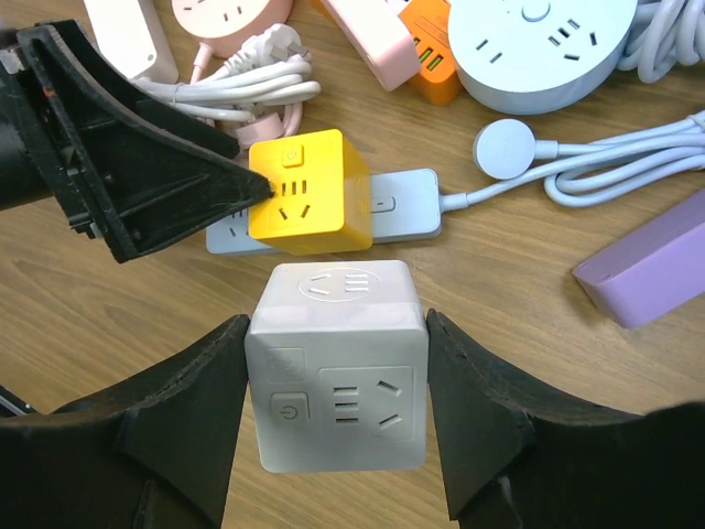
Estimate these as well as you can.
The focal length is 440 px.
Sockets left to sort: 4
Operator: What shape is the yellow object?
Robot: A cube
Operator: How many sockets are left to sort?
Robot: 4 sockets
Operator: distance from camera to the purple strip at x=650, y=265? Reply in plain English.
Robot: 215 millimetres or so.
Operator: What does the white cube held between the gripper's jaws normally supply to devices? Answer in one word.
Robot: Electricity
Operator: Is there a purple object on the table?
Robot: Yes, on the right
